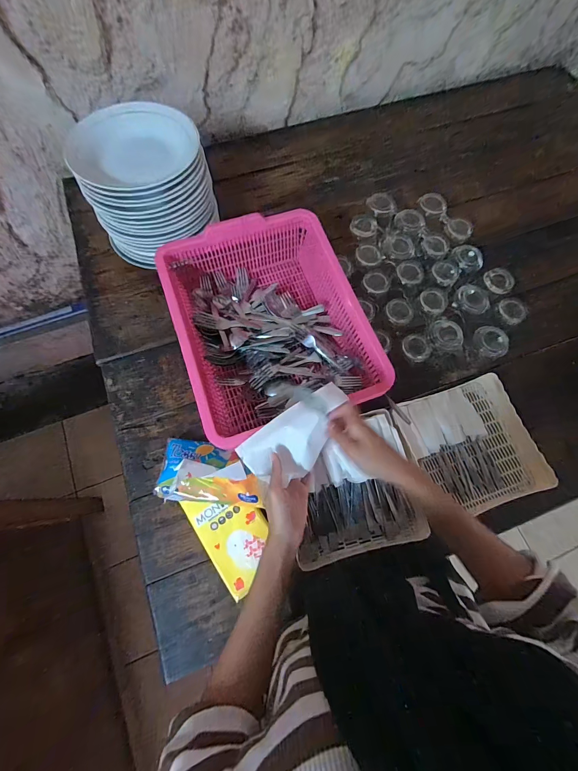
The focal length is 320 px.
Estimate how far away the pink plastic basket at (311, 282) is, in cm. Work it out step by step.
Opposite edges: (161, 246), (233, 450)
Actual size ≈ 40.3 cm
Size in pixels = √((233 − 161)² + (450 − 246)²) = 216 px
Depth = focal length × actual size / size in pixels = 320 × 40.3 / 216 = 59.7 cm
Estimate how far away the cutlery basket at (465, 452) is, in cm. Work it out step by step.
Opposite edges: (439, 392), (505, 504)
Actual size ≈ 23.2 cm
Size in pixels = √((505 − 439)² + (504 − 392)²) = 130 px
Depth = focal length × actual size / size in pixels = 320 × 23.2 / 130 = 57.1 cm
